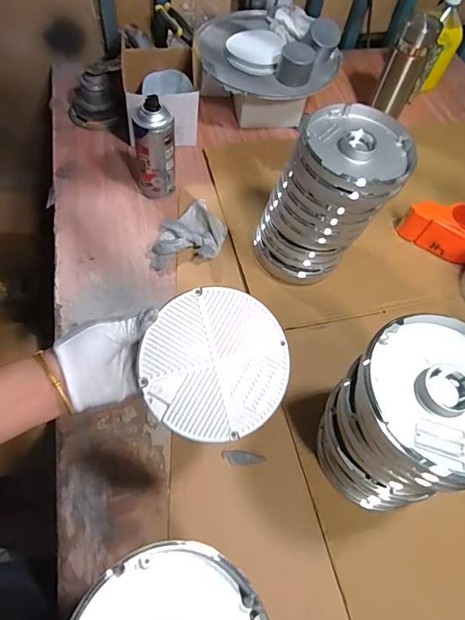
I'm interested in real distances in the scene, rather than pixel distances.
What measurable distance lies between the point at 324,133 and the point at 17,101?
2.505 ft

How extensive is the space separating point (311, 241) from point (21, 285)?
2.815ft

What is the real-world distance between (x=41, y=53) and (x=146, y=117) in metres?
0.455

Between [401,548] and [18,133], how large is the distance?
1097 millimetres

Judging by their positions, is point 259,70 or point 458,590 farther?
point 259,70

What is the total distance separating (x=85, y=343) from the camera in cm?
37.2

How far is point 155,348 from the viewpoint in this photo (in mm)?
382

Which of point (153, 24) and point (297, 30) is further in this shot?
point (153, 24)

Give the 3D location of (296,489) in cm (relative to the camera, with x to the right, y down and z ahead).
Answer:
(7.7, 21.7, 53.8)

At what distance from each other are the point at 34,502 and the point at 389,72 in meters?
1.118

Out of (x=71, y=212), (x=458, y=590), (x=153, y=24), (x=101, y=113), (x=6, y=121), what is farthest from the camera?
(x=6, y=121)

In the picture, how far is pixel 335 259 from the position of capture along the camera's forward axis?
0.627m

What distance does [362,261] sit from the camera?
69.2 centimetres

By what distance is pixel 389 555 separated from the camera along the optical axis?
0.507 m

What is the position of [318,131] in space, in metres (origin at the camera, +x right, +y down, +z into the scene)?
(0.106, -0.222, 0.510)

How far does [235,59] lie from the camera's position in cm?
72.7

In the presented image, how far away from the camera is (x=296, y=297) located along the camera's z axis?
0.650m

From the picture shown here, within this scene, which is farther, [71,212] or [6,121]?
[6,121]

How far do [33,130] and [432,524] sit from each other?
108.6 cm

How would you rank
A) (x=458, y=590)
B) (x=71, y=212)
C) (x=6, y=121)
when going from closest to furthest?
(x=458, y=590)
(x=71, y=212)
(x=6, y=121)

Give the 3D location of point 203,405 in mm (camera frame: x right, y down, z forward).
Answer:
(-27, 84, 388)

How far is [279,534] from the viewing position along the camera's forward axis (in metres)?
0.514

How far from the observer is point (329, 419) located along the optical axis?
0.487m
